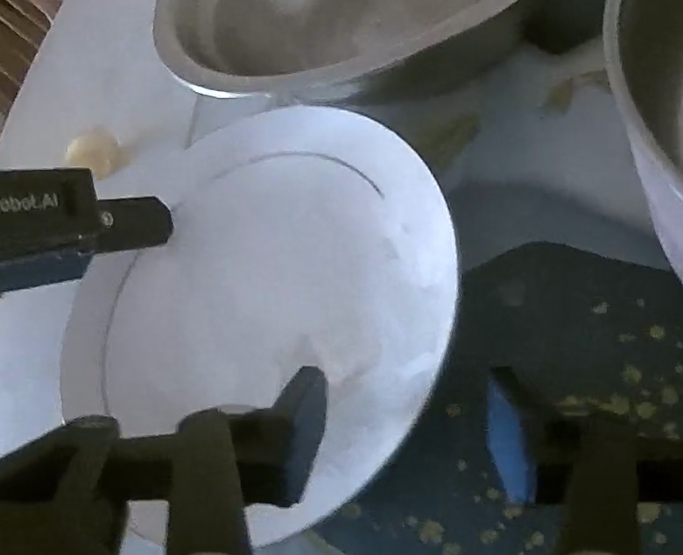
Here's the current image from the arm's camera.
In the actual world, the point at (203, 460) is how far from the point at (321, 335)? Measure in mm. 124
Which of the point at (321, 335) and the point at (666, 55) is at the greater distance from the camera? point at (321, 335)
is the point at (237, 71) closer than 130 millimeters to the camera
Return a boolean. False
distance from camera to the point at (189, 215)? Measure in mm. 254
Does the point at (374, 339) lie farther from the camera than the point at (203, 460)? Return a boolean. True
